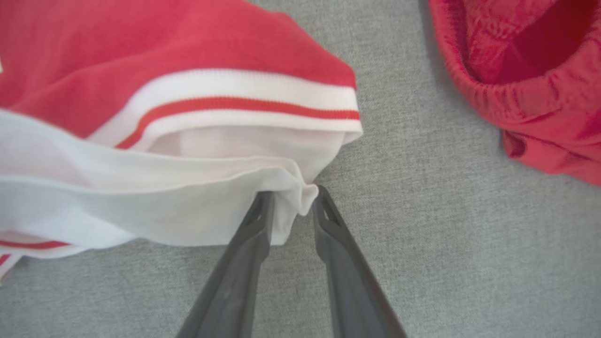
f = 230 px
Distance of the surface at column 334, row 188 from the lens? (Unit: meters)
The camera is 0.109 m from the surface at column 334, row 188.

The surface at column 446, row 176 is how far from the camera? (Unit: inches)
The depth is 4.3 in.

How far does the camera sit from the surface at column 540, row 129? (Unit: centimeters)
Depth: 9.4 cm.

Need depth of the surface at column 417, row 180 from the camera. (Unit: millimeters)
About 110 mm.

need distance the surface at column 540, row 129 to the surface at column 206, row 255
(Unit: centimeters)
Approximately 16.1 cm.

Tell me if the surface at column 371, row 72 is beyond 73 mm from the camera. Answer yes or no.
Yes

